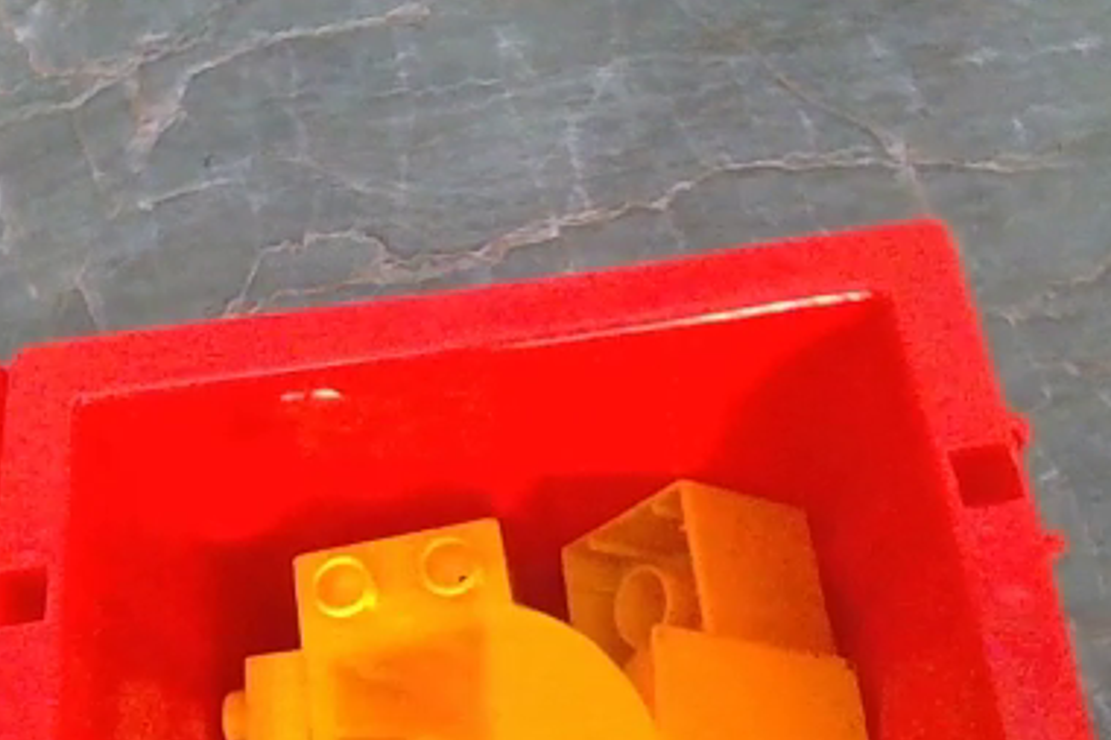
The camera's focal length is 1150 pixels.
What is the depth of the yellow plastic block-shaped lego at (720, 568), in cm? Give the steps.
Real size ≈ 4.1 cm
Edge pixels: (565, 575), (813, 564)
Size in pixels = √((813 - 565)² + (575 - 564)²) = 248 px
Distance = focal length × real size / size in pixels = 1150 × 4.1 / 248 = 19.0 cm
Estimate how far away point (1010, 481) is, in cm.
12.5
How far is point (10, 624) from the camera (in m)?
0.132
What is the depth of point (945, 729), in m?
0.132
